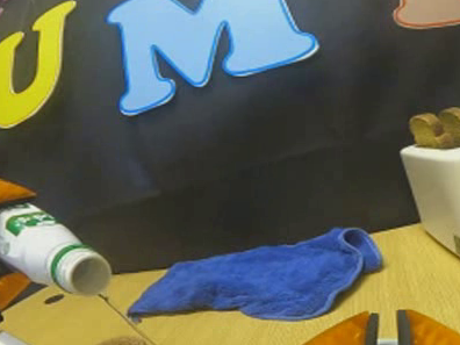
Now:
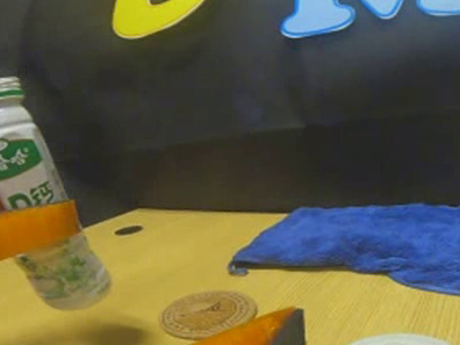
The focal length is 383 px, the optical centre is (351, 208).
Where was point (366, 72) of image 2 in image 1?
[196, 136]
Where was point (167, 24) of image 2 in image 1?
[30, 113]
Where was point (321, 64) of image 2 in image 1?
[157, 136]
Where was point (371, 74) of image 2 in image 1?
[200, 138]
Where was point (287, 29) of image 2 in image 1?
[124, 107]
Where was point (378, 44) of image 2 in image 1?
[200, 110]
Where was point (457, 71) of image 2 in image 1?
[271, 122]
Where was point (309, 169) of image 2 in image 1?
[170, 229]
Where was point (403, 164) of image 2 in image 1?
[246, 212]
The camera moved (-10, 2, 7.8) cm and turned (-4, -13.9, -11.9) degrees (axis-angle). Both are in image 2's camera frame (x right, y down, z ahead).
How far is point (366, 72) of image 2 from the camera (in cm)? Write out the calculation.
Same point in image 1: (196, 136)
Lens distortion: too large to triangulate
Estimated depth ≈ 56.4 cm
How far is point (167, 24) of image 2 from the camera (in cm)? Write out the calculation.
Same point in image 1: (30, 113)
Lens distortion: too large to triangulate
Estimated depth ≈ 64.8 cm
